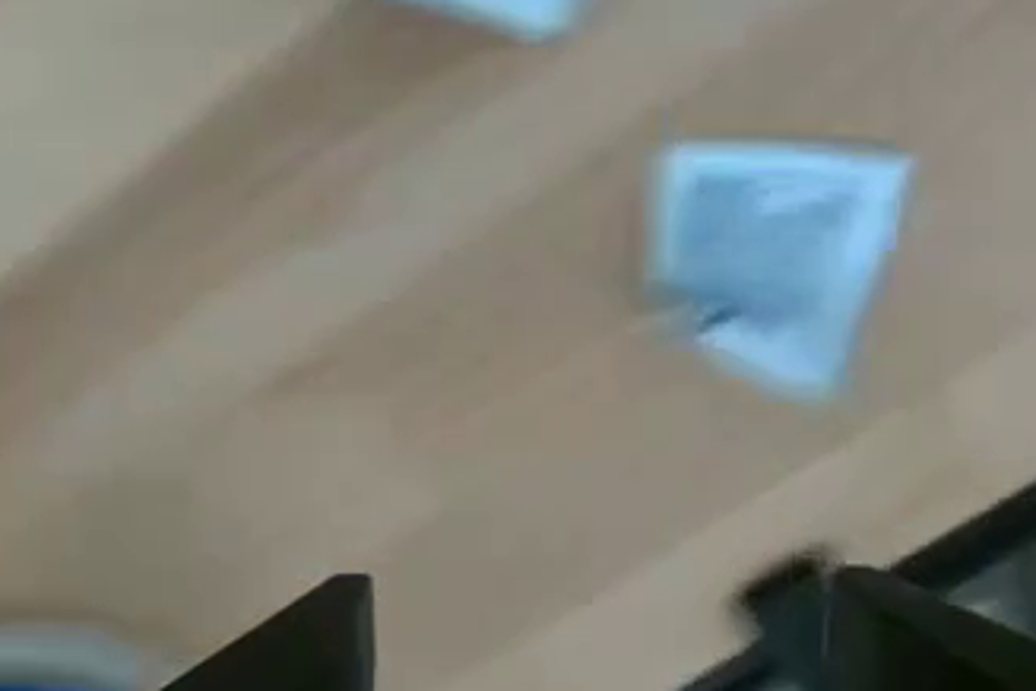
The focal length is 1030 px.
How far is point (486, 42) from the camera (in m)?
0.17
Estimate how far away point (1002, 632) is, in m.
0.09
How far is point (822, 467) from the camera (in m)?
0.24
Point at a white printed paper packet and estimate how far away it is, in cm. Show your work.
Pixel: (777, 213)
Endpoints: (766, 384), (784, 144)
Size in pixels = √((784 - 766)² + (384 - 144)²) = 241 px
True size ≈ 5.0 cm
Depth = focal length · true size / size in pixels = 1030 · 5.0 / 241 = 21.4 cm
